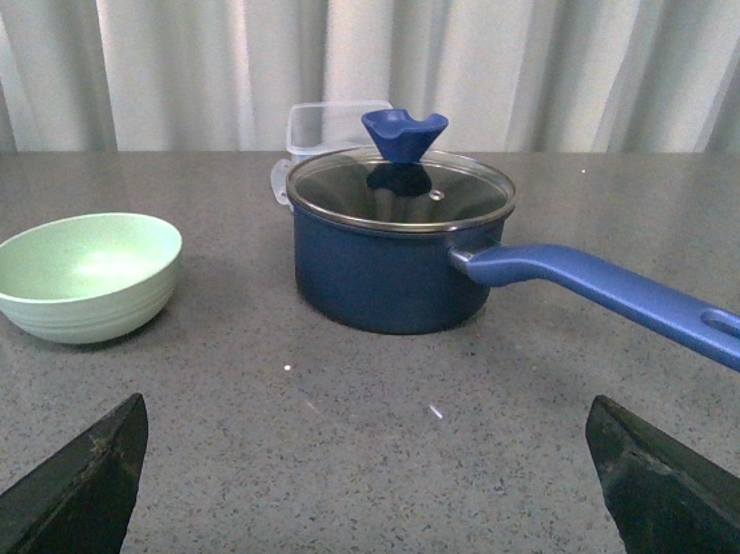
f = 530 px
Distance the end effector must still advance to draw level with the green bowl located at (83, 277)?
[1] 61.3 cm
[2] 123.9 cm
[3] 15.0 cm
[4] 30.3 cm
[4] 30.3 cm
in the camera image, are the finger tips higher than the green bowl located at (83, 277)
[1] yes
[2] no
[2] no
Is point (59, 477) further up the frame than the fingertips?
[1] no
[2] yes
[1] no
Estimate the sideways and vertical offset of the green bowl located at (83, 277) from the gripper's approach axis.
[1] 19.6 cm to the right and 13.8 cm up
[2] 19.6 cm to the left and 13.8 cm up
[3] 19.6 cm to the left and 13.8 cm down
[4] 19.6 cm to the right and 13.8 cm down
[3] 19.6 cm to the left and 13.8 cm down
